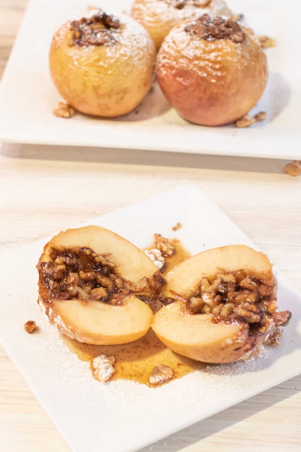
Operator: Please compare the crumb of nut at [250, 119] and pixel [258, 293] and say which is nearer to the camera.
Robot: Pixel [258, 293]
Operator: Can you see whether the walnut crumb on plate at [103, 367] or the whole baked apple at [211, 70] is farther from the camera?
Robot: The whole baked apple
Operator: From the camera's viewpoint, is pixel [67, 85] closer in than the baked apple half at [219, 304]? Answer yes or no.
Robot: No
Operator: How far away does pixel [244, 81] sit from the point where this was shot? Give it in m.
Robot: 0.536 meters
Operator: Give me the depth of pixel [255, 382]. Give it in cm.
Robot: 38.0 centimeters
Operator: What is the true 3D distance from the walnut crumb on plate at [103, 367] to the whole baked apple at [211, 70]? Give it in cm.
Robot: 24.1 centimeters
